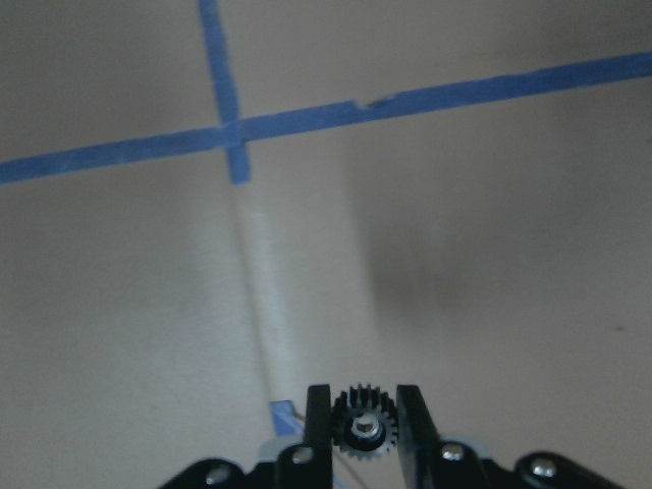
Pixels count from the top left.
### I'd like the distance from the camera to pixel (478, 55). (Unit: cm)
It's about 19.8 centimetres away.

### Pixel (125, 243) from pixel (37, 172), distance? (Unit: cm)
It's about 5.2 centimetres.

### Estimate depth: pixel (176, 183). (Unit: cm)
Estimated at 21.2 centimetres.

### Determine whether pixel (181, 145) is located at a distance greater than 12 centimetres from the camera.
Yes

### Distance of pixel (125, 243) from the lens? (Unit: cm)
The depth is 21.7 centimetres.

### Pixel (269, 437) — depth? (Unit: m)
Depth: 0.222 metres.

